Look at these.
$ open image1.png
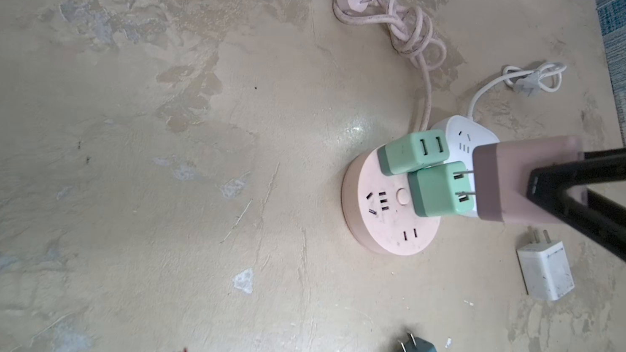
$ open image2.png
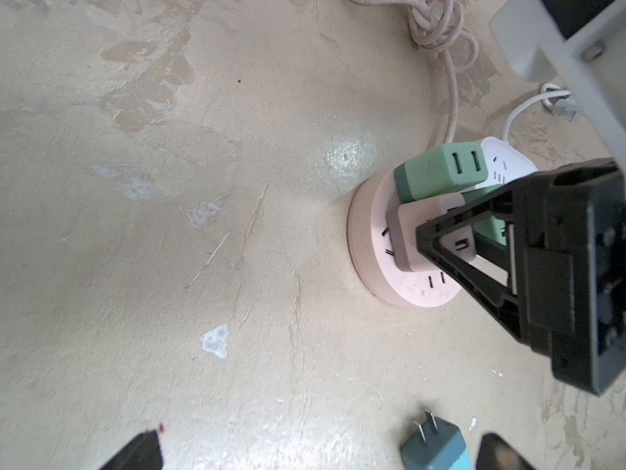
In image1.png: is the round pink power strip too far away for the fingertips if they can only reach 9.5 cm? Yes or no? Yes
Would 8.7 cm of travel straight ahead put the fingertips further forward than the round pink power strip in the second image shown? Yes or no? No
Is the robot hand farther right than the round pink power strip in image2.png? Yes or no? No
